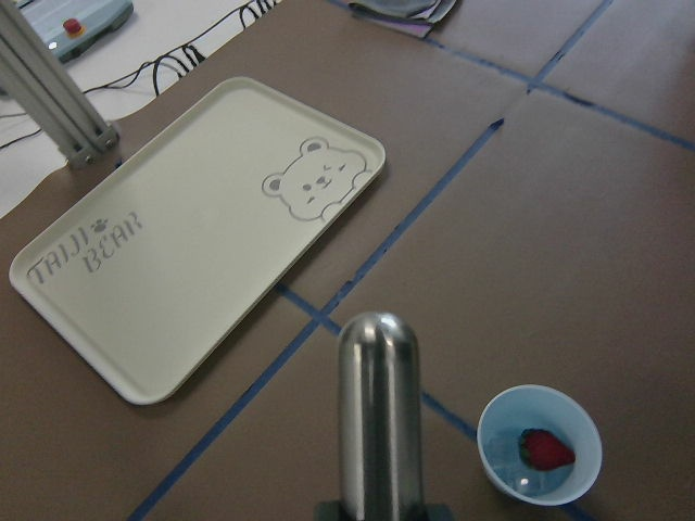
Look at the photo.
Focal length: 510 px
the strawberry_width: 39 mm
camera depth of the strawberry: 378 mm
